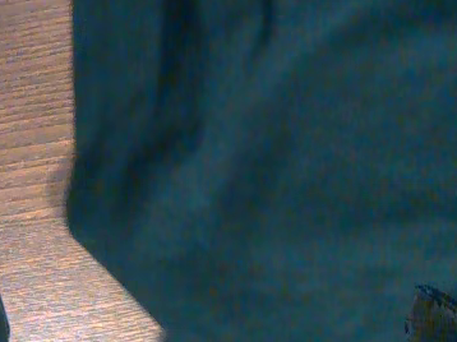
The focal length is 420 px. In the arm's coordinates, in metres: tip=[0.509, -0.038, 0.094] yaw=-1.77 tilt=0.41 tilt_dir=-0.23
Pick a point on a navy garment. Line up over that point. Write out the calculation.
Navy garment: at (346, 87)
Where the gripper would land: (204, 226)
Offset right in the image ~ 0.066 m
Offset up in the image ~ 0.066 m
Image right, in the arm's axes = (cos(yaw), sin(yaw)) = (cos(-1.77), sin(-1.77)) = (-0.198, -0.980)
Image up, in the arm's axes = (-sin(yaw), cos(yaw)) = (0.980, -0.198)
Move = offset right * image right + offset up * image up = 0.066 * (-0.198, -0.980) + 0.066 * (0.980, -0.198) = (0.052, -0.078) m
Goal = tip + move = (0.509, -0.038) + (0.052, -0.078) = (0.561, -0.116) m
Distance to move = sqrt(0.052**2 + (-0.078)**2) = 0.094 m
Lined up to begin with (within 0.02 m)? 0.094 >= 0.02, so no
